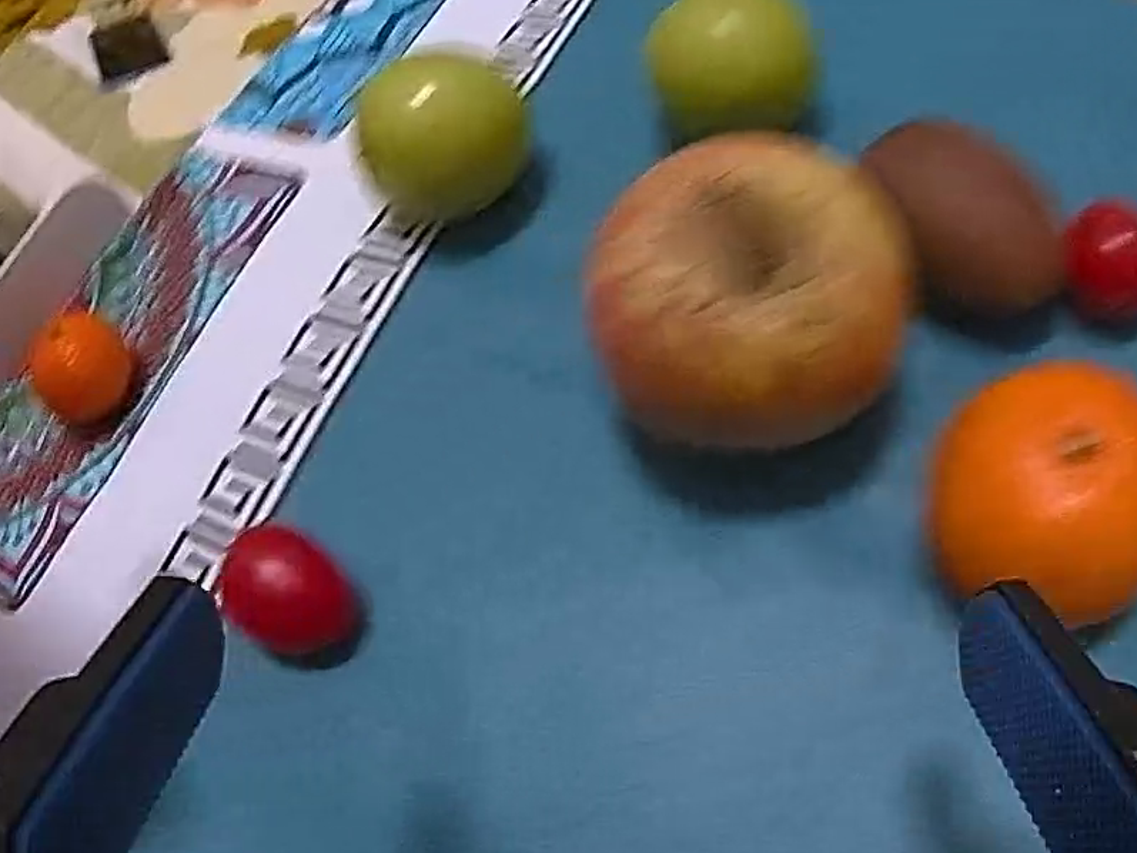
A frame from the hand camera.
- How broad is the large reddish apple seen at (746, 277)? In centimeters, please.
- approx. 6.9 centimeters
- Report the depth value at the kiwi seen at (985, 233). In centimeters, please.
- approx. 19.7 centimeters
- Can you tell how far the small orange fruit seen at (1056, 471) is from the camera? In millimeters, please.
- approx. 150 millimeters
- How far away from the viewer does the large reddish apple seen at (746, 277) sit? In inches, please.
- approx. 6.7 inches
